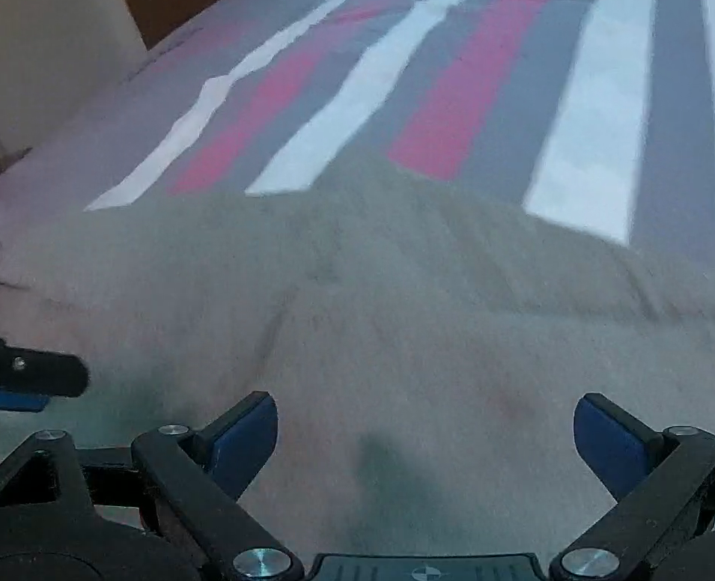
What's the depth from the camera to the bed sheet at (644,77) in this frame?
I'd say 31.1 cm.
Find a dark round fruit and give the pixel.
I can't see the dark round fruit here.
